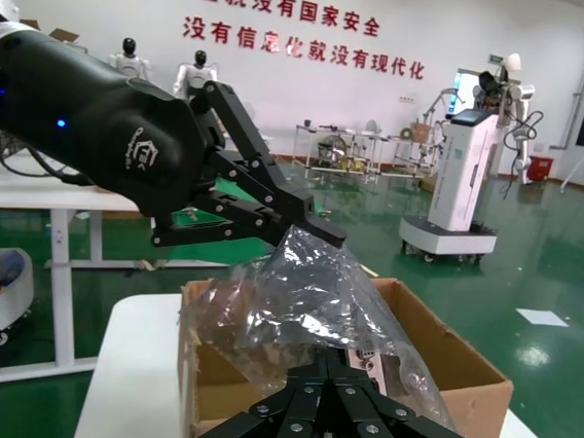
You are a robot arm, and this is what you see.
Depth estimate for the point at (543, 174), please. Measure in centimeters. Digits only.
Answer:
725
Report the depth value at the box at pixel (466, 375). Measure in centimeters. Digits only.
Answer:
45
Which one is deeper in the image, the point at (550, 139) or the point at (194, 58)?
Answer:
point at (550, 139)
